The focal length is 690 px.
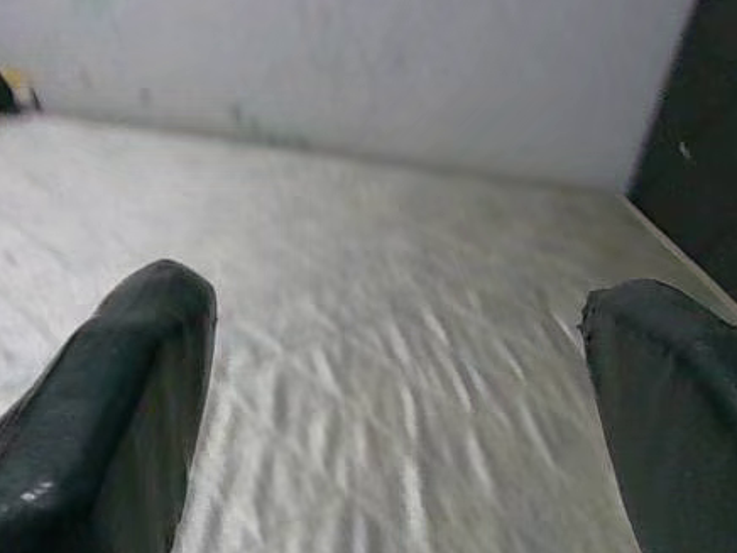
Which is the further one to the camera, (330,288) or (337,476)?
(330,288)

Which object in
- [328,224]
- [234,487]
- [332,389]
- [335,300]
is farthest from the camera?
[328,224]

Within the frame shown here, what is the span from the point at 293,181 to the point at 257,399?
63.6cm

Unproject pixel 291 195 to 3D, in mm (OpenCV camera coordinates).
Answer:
(-136, -143, 1217)

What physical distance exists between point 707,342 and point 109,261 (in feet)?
3.00

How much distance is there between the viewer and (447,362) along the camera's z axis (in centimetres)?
84.4

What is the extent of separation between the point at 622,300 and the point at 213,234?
3.190 ft

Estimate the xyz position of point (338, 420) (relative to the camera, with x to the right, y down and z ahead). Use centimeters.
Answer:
(-3.1, 14.8, 71.2)

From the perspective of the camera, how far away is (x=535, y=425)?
769mm

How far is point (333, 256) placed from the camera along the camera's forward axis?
103.7cm

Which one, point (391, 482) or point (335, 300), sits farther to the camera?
point (335, 300)

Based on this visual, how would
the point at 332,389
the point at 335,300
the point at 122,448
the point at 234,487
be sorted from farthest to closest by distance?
the point at 335,300 > the point at 332,389 > the point at 234,487 > the point at 122,448

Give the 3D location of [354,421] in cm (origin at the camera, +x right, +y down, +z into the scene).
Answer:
(-1.5, 15.0, 71.3)

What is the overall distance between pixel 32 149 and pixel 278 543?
0.94m

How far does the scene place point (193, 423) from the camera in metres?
0.09

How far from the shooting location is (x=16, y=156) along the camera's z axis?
1162 mm

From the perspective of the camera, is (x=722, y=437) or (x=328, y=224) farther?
(x=328, y=224)

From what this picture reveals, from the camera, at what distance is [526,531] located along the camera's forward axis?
627mm

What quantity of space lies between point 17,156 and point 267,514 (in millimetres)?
875

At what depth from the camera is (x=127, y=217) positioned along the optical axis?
1032 mm

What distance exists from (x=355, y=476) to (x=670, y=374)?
597 mm

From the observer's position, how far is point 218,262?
3.142 ft

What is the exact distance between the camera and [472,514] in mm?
633
